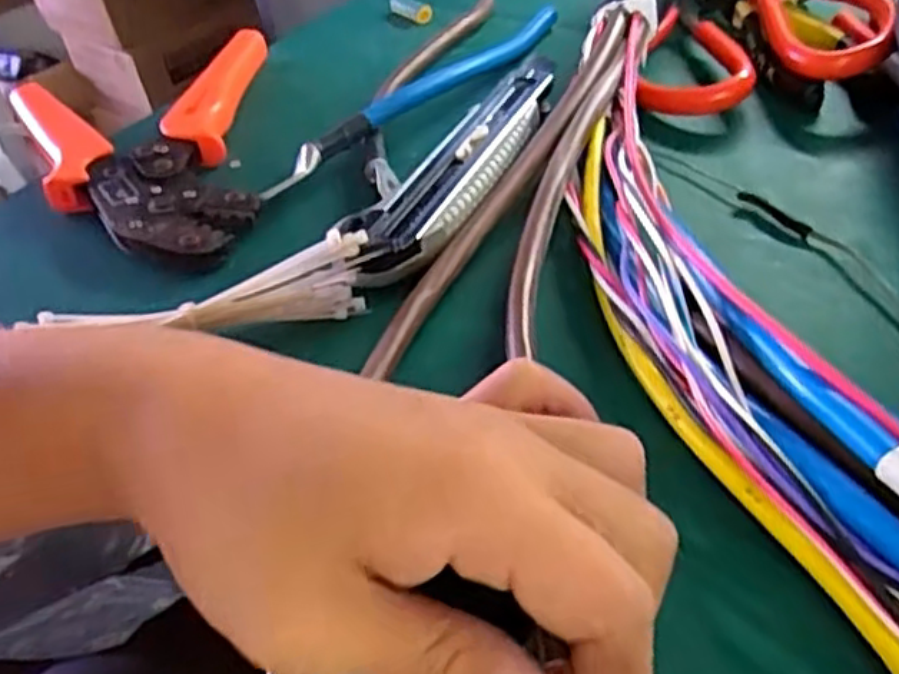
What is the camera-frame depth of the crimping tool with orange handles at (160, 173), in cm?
41.6
